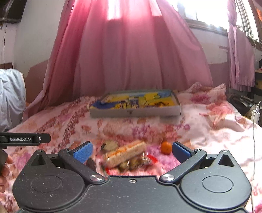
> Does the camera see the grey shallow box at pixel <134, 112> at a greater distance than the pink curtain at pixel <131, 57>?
nope
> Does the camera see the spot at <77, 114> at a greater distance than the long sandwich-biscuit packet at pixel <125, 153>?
yep
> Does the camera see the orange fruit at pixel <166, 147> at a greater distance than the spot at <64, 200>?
yep
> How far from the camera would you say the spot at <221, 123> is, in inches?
14.4 inches
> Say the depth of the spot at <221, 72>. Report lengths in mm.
675 millimeters
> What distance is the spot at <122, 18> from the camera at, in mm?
620 millimeters
